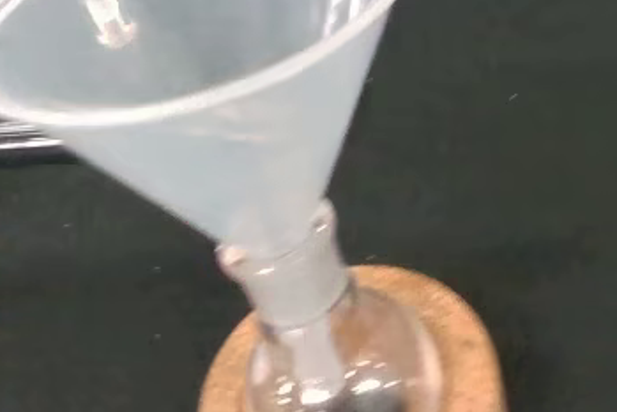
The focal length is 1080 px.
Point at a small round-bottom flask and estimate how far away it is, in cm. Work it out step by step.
Pixel: (345, 366)
Opposite edges: (246, 388), (413, 315)
Apparent size = sqrt((413 - 246)**2 + (388 - 315)**2) = 182 px
Real size ~ 4.6 cm
Depth = focal length * real size / apparent size = 1080 * 4.6 / 182 = 27.3 cm
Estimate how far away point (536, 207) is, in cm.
34.4
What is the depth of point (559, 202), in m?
0.344
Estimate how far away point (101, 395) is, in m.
0.325
